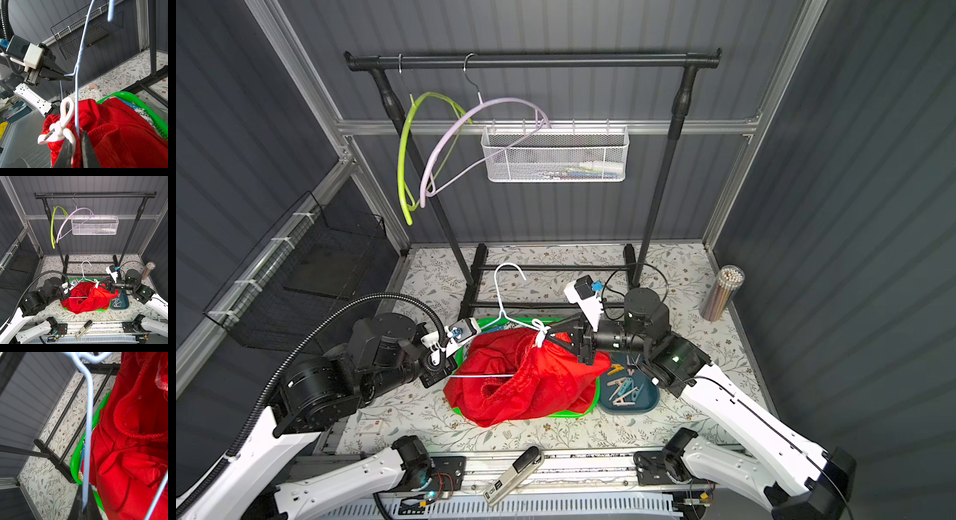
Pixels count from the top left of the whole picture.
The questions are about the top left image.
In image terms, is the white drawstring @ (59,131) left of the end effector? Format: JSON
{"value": true}
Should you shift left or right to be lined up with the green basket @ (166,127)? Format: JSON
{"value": "right"}
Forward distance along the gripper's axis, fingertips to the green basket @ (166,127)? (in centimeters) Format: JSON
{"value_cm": 12}
